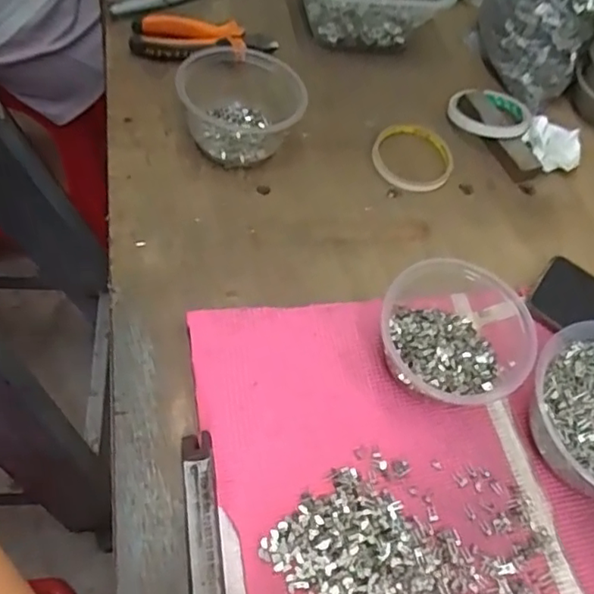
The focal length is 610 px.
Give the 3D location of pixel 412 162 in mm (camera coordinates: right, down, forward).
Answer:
(116, -135, 606)

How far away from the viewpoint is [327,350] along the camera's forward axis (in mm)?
465

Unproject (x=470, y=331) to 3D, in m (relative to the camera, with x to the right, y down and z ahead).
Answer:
(0.137, 0.027, 0.479)

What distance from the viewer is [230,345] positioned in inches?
17.70

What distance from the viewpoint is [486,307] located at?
516 millimetres

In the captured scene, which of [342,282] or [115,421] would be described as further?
[342,282]

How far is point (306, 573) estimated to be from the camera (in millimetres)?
381

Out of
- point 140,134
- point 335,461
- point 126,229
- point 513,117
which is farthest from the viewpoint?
point 513,117

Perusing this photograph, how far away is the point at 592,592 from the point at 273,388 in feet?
0.837

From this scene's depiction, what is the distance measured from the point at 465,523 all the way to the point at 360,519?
0.075 m

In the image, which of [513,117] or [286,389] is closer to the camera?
[286,389]

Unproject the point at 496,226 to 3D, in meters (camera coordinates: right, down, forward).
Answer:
(0.194, -0.068, 0.587)

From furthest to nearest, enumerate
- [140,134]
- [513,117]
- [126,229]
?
1. [513,117]
2. [140,134]
3. [126,229]

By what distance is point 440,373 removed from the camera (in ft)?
1.430

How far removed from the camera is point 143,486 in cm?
40.6

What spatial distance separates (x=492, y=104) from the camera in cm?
65.4

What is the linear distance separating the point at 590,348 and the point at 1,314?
111.0 centimetres

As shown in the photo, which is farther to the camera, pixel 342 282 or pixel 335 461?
pixel 342 282

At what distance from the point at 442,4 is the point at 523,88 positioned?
131 millimetres

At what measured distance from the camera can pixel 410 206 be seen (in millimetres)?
583

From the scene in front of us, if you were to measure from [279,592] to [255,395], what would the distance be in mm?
131

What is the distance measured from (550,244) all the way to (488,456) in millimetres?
251

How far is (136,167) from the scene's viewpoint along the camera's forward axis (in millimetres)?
557
